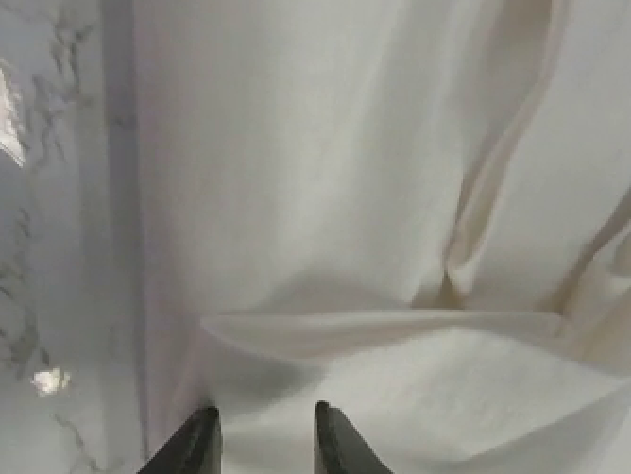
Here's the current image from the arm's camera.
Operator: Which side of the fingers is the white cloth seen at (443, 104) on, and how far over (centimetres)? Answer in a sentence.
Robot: The left/right displacement of the white cloth relative to the tool tip is 4.1 cm right.
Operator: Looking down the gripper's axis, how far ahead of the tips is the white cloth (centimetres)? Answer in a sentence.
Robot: The forward offset of the white cloth from the gripper's fingertips along the gripper's axis is 6.6 cm.
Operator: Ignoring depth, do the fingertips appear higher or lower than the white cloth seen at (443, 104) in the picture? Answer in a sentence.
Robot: In the picture, the fingertips appear lower than the white cloth seen at (443, 104).
